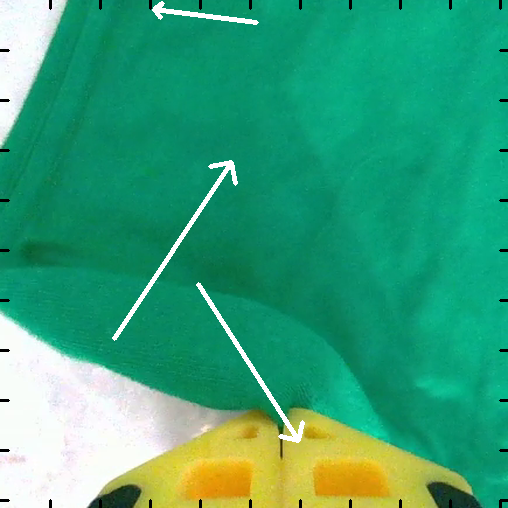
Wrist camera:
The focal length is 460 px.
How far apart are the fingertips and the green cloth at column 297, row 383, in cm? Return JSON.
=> {"value_cm": 1.7}
